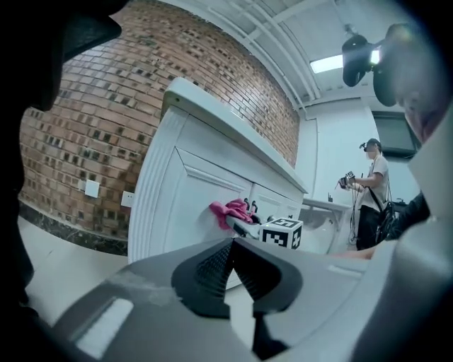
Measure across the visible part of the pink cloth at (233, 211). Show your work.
Real size ≈ 8.9 cm
Opposite edges: (216, 216), (246, 209)
Size in pixels = sqrt((246 - 216)^2 + (216 - 209)^2) = 31 px
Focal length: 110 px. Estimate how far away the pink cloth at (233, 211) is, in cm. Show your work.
Distance from the camera = focal length * real size / size in pixels = 110 * 8.9 / 31 = 31.6 cm
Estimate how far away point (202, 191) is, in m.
0.28
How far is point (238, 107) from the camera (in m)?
0.88
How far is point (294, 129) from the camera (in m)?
1.66
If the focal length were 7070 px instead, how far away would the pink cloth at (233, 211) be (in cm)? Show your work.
Distance from the camera = focal length * real size / size in pixels = 7070 * 8.9 / 31 = 2029.8 cm
